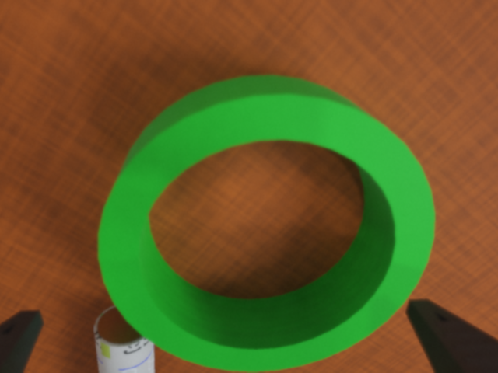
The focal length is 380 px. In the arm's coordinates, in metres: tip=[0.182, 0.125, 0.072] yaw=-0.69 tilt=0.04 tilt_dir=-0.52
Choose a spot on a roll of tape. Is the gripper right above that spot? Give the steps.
Roll of tape: at (299, 312)
Spot straight below the gripper: (217, 216)
Gap right in the image: about 0.029 m
Gap up in the image: about -0.035 m
Image right, in the arm's axes = (cos(yaw), sin(yaw)) = (cos(-0.69), sin(-0.69)) = (0.771, -0.637)
Image up, in the arm's axes = (-sin(yaw), cos(yaw)) = (0.637, 0.771)
Move = gap right * image right + gap up * image up = 0.029 * (0.771, -0.637) + (-0.035) * (0.637, 0.771) = (0.000, -0.045) m
New position = tip + move = (0.182, 0.125) + (0.000, -0.045) = (0.182, 0.080) m
Distance to move = sqrt(0.000^2 + (-0.045)^2) = 0.045 m
Lined up (within 0.02 m)? 0.045 >= 0.02, so no
